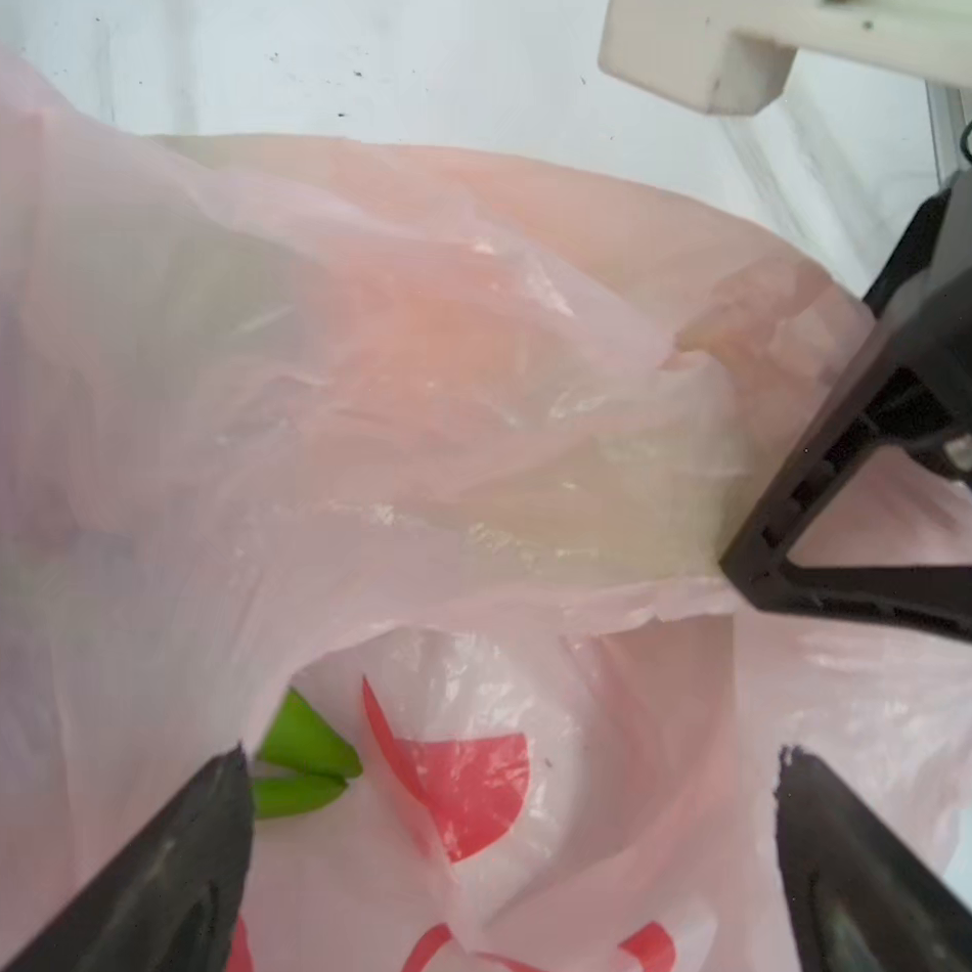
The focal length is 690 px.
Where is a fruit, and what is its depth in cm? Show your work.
Location: (302, 754)
Opposite edges: (264, 741), (327, 805)
Apparent size = √((327 − 264)² + (805 − 741)²) = 90 px
True size ≈ 2.1 cm
Distance from the camera = focal length × true size / apparent size = 690 × 2.1 / 90 = 16.1 cm
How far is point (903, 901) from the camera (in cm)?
6.8
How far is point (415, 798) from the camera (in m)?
0.166
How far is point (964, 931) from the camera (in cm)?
6.5
